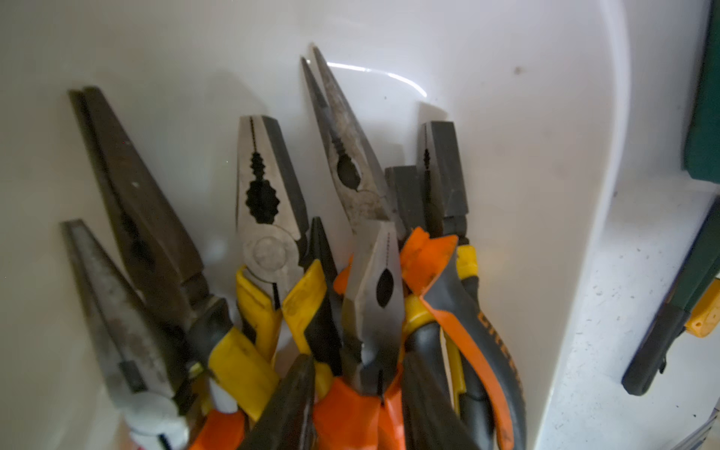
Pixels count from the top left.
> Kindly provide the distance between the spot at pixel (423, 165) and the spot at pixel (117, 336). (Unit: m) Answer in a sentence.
The distance from the spot at pixel (423, 165) to the spot at pixel (117, 336) is 0.12 metres.
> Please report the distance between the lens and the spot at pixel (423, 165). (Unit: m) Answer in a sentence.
The distance between the lens and the spot at pixel (423, 165) is 0.12 metres.
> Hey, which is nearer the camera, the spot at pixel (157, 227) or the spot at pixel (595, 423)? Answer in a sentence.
Depth-wise, of the spot at pixel (157, 227) and the spot at pixel (595, 423), the nearer is the spot at pixel (157, 227).
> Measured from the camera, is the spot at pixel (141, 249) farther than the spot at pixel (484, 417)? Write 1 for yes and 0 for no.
0
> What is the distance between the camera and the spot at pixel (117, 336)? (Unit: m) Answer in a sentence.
Looking through the camera, the spot at pixel (117, 336) is about 0.07 metres away.
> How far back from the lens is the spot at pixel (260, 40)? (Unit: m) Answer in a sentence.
From the lens, the spot at pixel (260, 40) is about 0.09 metres away.
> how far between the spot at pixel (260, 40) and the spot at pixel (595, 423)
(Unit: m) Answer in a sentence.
The spot at pixel (595, 423) lies at a distance from the spot at pixel (260, 40) of about 0.48 metres.
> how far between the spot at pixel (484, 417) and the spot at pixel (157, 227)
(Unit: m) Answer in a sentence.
The actual distance between the spot at pixel (484, 417) and the spot at pixel (157, 227) is close to 0.14 metres.
